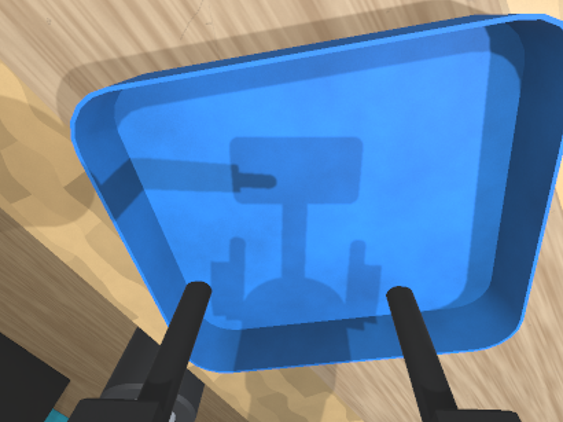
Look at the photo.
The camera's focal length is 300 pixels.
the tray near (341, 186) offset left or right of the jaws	Right 1.0 inches
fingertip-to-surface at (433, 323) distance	6.5 inches
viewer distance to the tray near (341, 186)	7.5 inches
